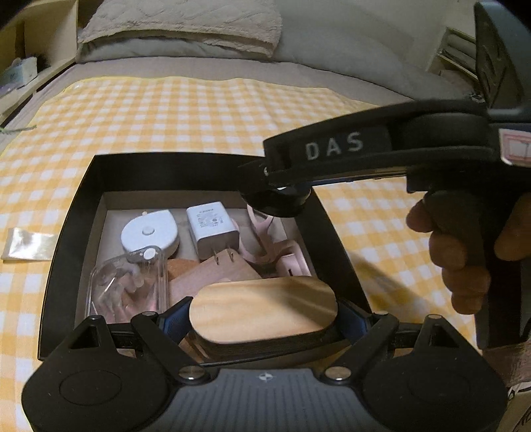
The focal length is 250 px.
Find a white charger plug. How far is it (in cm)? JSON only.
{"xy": [212, 230], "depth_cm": 19.4}
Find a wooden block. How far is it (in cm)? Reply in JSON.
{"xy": [248, 311], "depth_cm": 12.7}
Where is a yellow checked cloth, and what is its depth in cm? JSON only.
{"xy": [96, 116], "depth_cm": 32.6}
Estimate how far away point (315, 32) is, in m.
0.758
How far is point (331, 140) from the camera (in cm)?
7.1
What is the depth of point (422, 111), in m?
0.052
